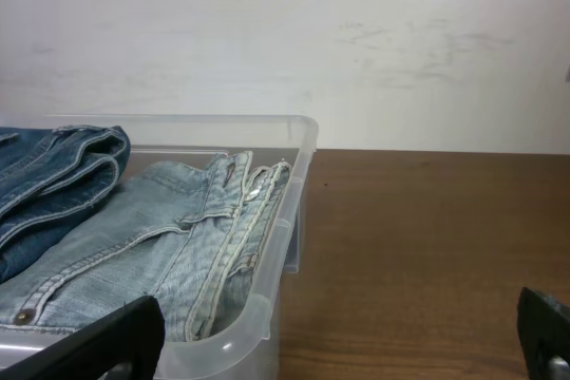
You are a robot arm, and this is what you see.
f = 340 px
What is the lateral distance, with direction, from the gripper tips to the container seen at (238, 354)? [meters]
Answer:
left 0.032
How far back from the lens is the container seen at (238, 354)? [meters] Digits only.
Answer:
0.126
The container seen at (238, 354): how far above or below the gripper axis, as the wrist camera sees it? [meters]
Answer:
down 0.037
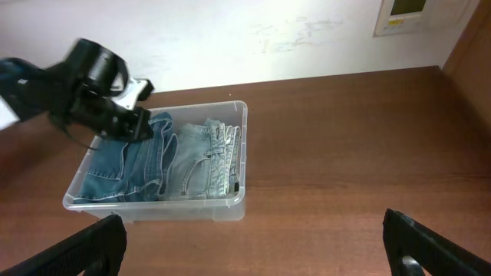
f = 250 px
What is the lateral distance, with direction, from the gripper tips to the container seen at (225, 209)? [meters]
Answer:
left 0.037
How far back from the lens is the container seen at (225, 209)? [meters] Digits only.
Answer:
0.502
